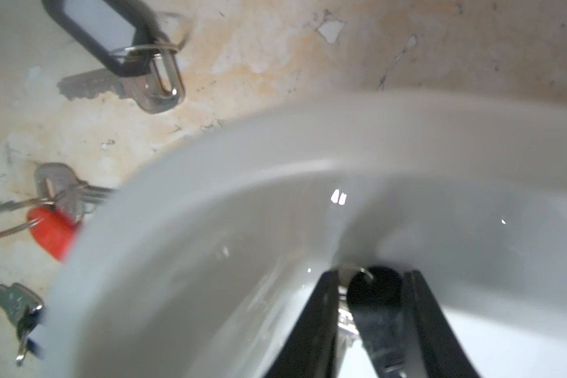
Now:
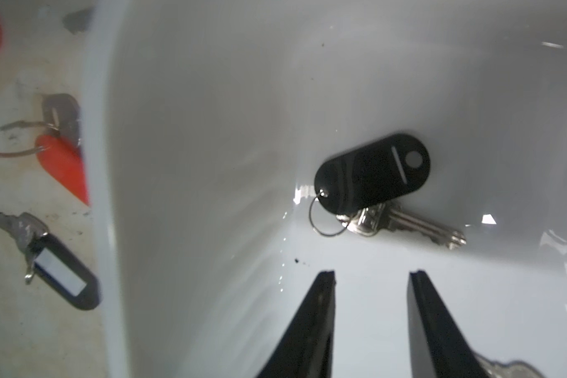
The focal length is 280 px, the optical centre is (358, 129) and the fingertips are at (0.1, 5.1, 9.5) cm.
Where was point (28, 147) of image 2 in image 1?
[19, 222]
